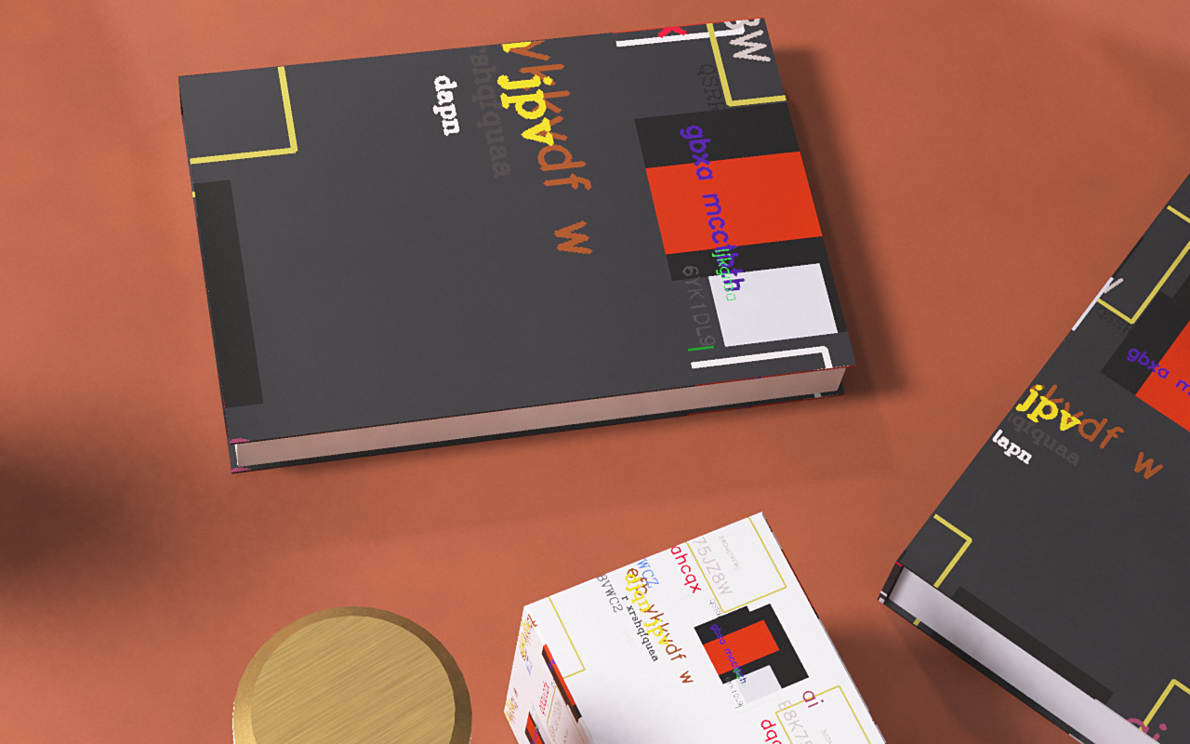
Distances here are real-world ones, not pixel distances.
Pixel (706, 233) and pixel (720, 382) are 50 mm apart.
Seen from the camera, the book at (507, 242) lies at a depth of 767 mm.
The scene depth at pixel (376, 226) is 766 mm.
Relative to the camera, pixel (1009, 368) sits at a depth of 787 mm.
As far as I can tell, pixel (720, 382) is 753 mm from the camera.
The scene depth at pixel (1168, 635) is 719 mm.
